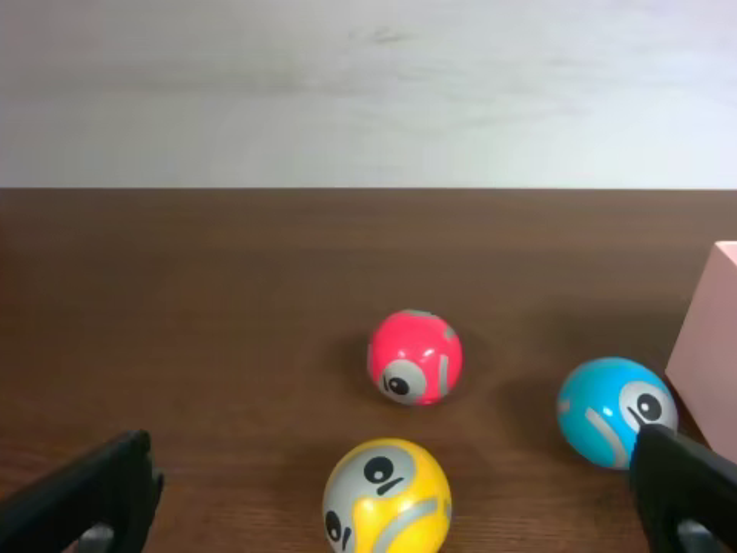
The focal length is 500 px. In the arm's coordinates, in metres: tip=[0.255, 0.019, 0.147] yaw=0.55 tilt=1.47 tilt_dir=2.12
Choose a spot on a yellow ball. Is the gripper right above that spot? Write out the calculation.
Yellow ball: pixel (386, 495)
Going straight down, the gripper lands: below the image
Error right in the image ≈ -0.005 m
Error up in the image ≈ 0.062 m
Image right, in the arm's axes = (cos(yaw), sin(yaw)) = (cos(0.55), sin(0.55)) = (0.853, 0.523)
Image up, in the arm's axes = (-sin(yaw), cos(yaw)) = (-0.523, 0.853)
Move = error right * image right + error up * image up = -0.005 * (0.853, 0.523) + 0.062 * (-0.523, 0.853) = (-0.037, 0.050) m
Goal = tip + move = (0.255, 0.019) + (-0.037, 0.050) = (0.218, 0.069) m
Length of the move = sqrt((-0.037)^2 + 0.050^2) = 0.062 m
Lined up (within 0.02 m)? 0.062 >= 0.02, so no
